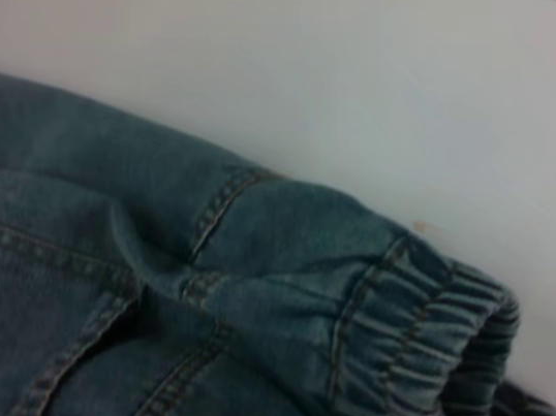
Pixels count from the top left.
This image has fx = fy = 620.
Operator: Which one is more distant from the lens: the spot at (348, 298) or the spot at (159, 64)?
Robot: The spot at (159, 64) lies farther out.
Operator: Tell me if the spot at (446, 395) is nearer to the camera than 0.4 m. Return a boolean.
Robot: true
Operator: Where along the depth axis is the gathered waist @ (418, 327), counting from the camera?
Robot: The camera is 0.206 m from the gathered waist @ (418, 327).
